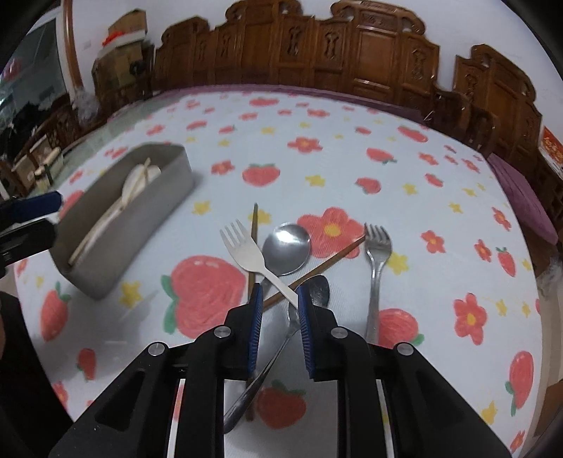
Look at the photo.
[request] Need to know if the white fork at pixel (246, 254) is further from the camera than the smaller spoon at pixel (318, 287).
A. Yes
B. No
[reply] A
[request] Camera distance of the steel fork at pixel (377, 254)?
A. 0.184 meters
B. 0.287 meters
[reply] A
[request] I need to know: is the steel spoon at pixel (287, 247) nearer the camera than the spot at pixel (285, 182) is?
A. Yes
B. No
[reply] A
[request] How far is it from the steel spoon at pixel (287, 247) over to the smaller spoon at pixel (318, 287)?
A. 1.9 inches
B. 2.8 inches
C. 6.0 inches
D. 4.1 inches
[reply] A
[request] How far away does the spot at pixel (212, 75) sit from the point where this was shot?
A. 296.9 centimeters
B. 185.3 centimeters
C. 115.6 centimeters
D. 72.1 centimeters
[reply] C
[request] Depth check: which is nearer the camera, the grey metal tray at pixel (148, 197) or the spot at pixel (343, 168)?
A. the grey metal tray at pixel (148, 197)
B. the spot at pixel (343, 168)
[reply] A
